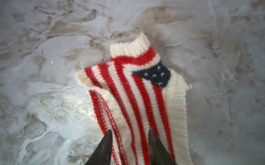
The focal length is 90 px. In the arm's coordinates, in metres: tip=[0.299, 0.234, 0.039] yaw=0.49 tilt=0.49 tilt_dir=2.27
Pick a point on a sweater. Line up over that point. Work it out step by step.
Sweater: at (136, 93)
Going straight down, the gripper lands at: (130, 127)
Gap right in the picture ≈ 0.006 m
Gap up in the picture ≈ 0.039 m
Picture right, in the arm's axes = (cos(yaw), sin(yaw)) = (cos(0.49), sin(0.49)) = (0.882, 0.471)
Picture up, in the arm's axes = (-sin(yaw), cos(yaw)) = (-0.471, 0.882)
Move = gap right * picture right + gap up * picture up = 0.006 * (0.882, 0.471) + 0.039 * (-0.471, 0.882) = (-0.013, 0.037) m
New position = tip + move = (0.299, 0.234) + (-0.013, 0.037) = (0.286, 0.271) m
Distance to move = sqrt((-0.013)^2 + 0.037^2) = 0.039 m
Lined up already (within 0.02 m)? 0.039 >= 0.02, so no
